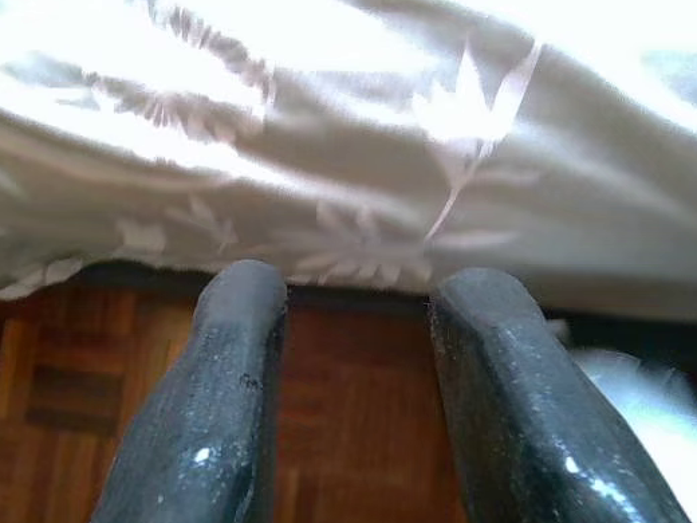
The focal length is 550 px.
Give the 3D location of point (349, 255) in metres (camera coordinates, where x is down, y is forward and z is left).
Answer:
(-0.003, 0.261, 0.000)

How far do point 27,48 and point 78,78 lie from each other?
2.8cm

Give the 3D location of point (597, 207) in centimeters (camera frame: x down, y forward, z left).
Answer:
(-2.2, 21.8, -9.8)

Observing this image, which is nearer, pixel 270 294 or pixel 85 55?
pixel 270 294

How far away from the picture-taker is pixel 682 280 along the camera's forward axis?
23.7cm

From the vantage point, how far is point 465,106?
0.690 feet

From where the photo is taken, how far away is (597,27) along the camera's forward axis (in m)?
0.203

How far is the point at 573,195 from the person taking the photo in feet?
0.711

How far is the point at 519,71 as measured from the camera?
0.206 meters

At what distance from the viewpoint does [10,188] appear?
9.68 inches

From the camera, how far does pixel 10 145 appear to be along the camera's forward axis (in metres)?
0.233

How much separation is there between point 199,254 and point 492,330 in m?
0.227

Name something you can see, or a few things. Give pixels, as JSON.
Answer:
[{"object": "wood floor", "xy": [10, 397]}]

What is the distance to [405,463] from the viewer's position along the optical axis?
59.8cm

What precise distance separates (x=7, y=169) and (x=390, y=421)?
18.59 inches

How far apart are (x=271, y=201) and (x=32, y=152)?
0.111m

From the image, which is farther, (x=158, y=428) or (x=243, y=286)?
(x=243, y=286)

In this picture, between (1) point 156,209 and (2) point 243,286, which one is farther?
(1) point 156,209
